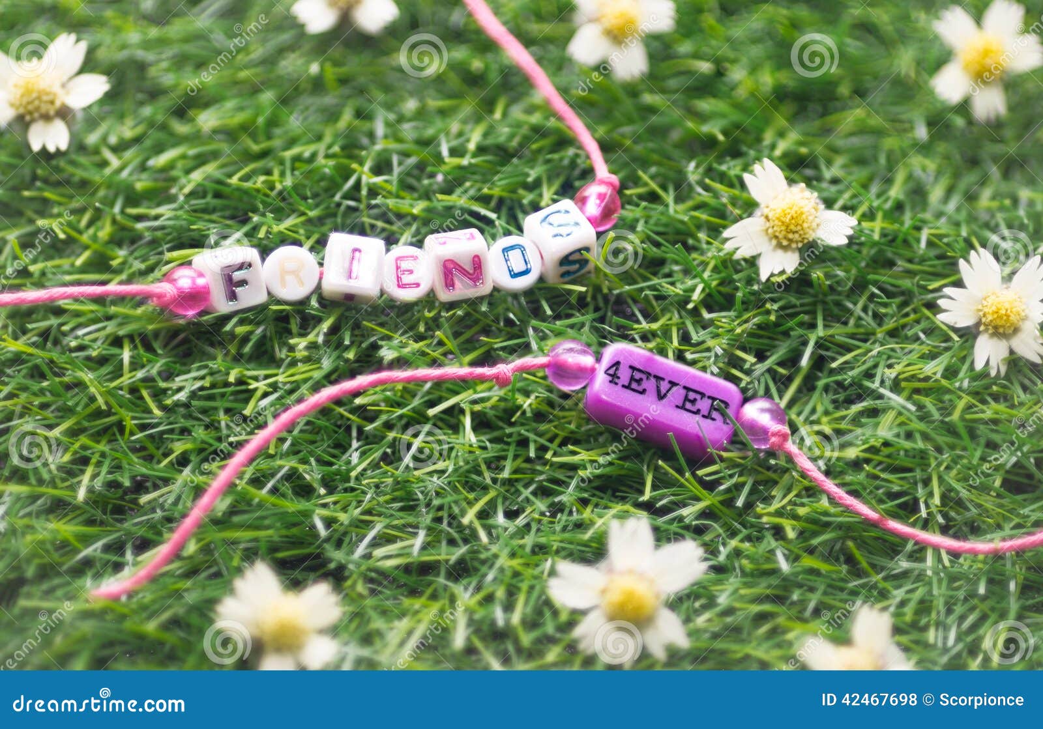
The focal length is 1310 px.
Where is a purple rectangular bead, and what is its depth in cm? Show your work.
Position in the image: (660, 400)
Edge pixels: (592, 378), (733, 428)
Size in pixels = sqrt((733 - 592)^2 + (428 - 378)^2) = 150 px
True size: about 1.6 cm
Distance from the camera = focal length * true size / size in pixels = 1310 * 1.6 / 150 = 14.0 cm
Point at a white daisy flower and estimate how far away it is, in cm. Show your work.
Position in the image: (629, 589)
Edge pixels: (573, 633), (702, 550)
Size in pixels = sqrt((702 - 573)^2 + (633 - 550)^2) = 153 px
True size: about 1.6 cm
Distance from the camera = focal length * true size / size in pixels = 1310 * 1.6 / 153 = 13.7 cm
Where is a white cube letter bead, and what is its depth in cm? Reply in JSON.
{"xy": [562, 241], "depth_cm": 14.2}
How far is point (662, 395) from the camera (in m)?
0.14
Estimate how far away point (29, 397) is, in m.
0.14
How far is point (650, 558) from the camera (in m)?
0.13
